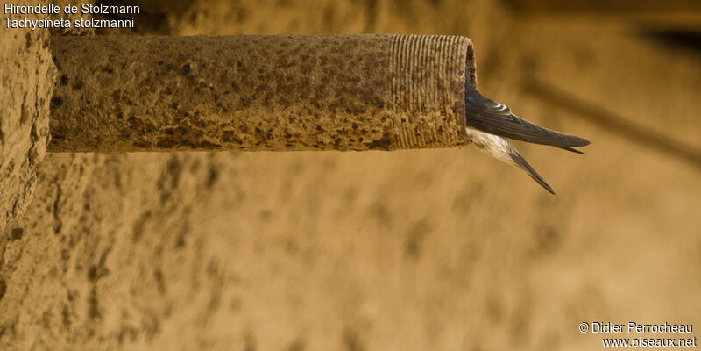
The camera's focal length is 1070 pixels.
- What depth would a depth sensor at the camera report for the bird?
1. 528mm
2. 264mm
- 1. 528mm
